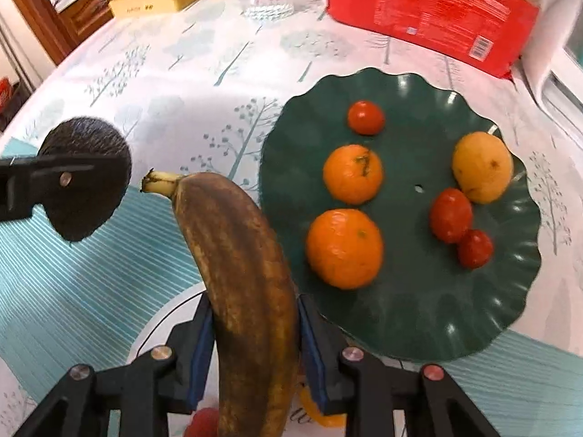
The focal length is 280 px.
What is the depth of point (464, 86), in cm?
23.4
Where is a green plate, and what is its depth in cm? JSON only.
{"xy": [427, 308], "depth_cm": 15.3}
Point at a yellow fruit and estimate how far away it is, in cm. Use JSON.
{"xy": [482, 166], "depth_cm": 14.6}
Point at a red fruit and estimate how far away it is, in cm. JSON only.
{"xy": [475, 248], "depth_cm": 14.4}
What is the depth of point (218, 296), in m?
0.101
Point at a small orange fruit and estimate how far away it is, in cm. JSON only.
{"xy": [344, 244], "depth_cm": 14.1}
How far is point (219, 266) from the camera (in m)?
0.101
